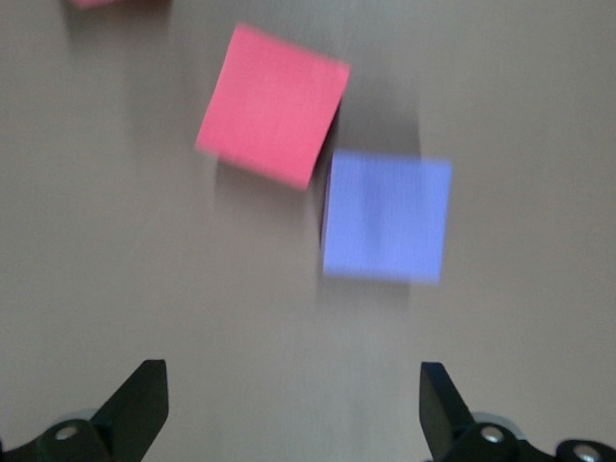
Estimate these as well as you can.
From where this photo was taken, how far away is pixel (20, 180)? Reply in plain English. The z-distance from the camera to pixel (20, 180) is 27.5 centimeters.
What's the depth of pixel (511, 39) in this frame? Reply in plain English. In camera coordinates, pixel (511, 39) has a depth of 26.1 centimeters.
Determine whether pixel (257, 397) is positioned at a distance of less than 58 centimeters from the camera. Yep.
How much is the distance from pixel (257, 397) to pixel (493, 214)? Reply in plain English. Pixel (493, 214) lies at a distance from pixel (257, 397) of about 19.8 centimeters.
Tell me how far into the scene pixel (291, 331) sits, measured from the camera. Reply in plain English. Pixel (291, 331) has a depth from the camera of 28.6 centimeters.
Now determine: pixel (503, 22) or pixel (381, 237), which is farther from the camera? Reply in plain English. Of the pair pixel (503, 22) and pixel (381, 237), the one farther out is pixel (503, 22).
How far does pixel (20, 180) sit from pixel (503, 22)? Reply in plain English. The Euclidean distance from pixel (503, 22) to pixel (20, 180) measures 31.9 centimeters.
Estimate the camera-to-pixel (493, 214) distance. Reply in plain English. Along the camera's viewing axis, pixel (493, 214) is 27.5 centimeters out.
